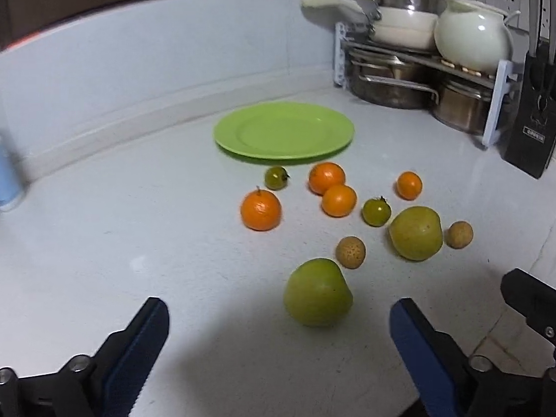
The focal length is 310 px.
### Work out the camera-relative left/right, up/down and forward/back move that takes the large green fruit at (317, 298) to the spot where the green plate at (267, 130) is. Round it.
0.05 meters to the left; 0.20 meters up; 0.30 meters forward

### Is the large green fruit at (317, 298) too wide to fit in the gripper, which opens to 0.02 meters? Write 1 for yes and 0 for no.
1

